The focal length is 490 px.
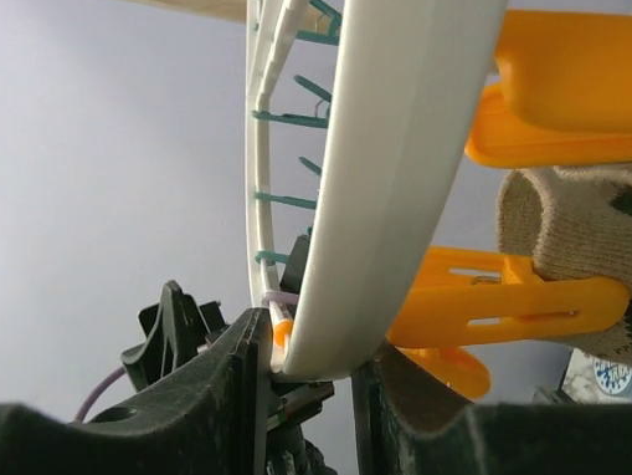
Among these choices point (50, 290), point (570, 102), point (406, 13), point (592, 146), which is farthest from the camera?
point (50, 290)

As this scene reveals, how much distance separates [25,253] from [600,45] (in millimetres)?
764

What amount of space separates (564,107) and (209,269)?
0.624 meters

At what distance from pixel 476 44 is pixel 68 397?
82.4 centimetres

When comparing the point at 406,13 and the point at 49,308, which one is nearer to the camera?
the point at 406,13

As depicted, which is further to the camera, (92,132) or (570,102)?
(92,132)

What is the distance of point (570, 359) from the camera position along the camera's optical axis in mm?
670

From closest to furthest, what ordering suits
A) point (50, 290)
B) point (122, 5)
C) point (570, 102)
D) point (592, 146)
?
point (570, 102)
point (592, 146)
point (122, 5)
point (50, 290)

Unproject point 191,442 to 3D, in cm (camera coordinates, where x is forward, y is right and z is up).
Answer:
(6.8, -1.8, -2.9)

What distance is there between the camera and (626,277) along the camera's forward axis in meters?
0.168

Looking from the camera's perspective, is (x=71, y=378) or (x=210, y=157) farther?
(x=71, y=378)

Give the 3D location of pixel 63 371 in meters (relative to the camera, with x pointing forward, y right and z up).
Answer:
(0.731, -0.380, -0.202)

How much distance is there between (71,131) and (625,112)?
695 millimetres

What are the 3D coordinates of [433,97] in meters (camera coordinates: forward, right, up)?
(0.077, 0.019, 0.022)

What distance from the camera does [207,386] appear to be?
8.6 cm

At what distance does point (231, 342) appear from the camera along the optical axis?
11.3 centimetres

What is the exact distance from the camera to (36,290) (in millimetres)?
709

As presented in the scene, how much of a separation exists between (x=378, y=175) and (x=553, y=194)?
0.385 feet

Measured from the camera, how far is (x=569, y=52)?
0.108 m

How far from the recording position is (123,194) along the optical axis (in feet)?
2.226

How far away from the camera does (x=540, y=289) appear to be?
0.536ft

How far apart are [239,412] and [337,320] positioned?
0.092 feet

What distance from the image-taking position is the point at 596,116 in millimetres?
111
